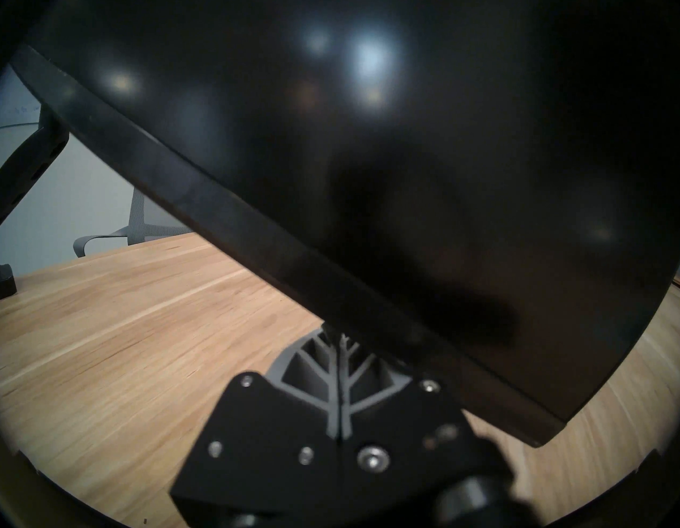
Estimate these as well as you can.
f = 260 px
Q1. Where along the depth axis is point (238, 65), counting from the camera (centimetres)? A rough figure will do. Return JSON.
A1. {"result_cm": 7}

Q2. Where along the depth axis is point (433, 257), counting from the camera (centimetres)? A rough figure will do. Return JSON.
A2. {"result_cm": 7}

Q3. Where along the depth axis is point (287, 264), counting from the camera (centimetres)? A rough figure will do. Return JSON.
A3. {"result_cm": 8}

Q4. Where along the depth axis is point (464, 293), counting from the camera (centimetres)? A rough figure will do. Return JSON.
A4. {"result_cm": 7}

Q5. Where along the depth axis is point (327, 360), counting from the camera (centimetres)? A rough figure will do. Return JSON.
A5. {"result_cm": 10}

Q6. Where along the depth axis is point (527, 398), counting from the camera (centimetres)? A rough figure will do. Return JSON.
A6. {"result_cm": 8}

